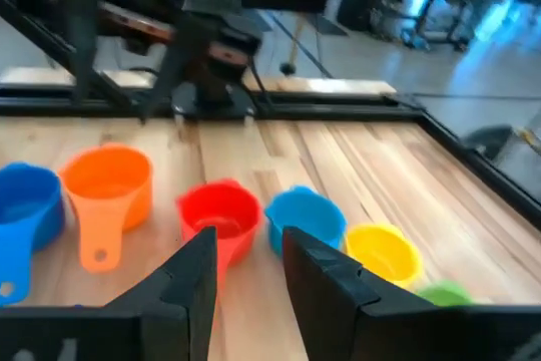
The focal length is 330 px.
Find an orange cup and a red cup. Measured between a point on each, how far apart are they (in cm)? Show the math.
Orange cup: pixel (106, 174), depth ~ 34.1 cm
Red cup: pixel (219, 205), depth ~ 32.9 cm
Offset in the image plane ~ 12.3 cm
Depth offset = 34.1 - 32.9 = 1.2 cm
Distance = sqrt(offset in the image plane**2 + depth offset**2) = sqrt(12.3**2 + 1.2**2) = 12.4 cm
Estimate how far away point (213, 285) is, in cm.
9.1
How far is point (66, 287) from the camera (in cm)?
27.1
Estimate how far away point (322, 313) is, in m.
0.075
